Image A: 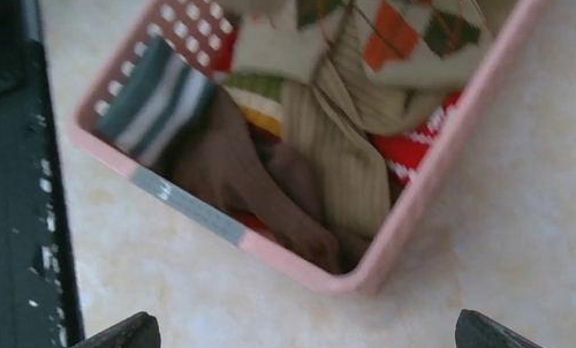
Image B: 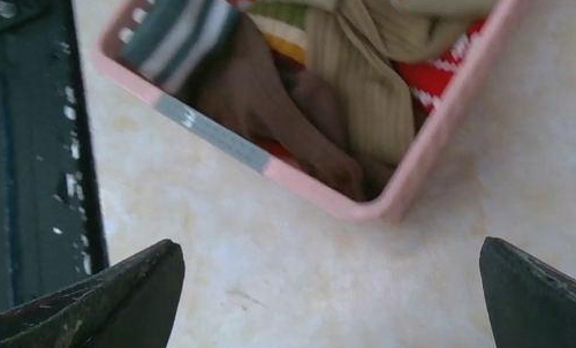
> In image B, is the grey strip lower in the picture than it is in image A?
No
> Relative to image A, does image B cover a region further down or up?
Down
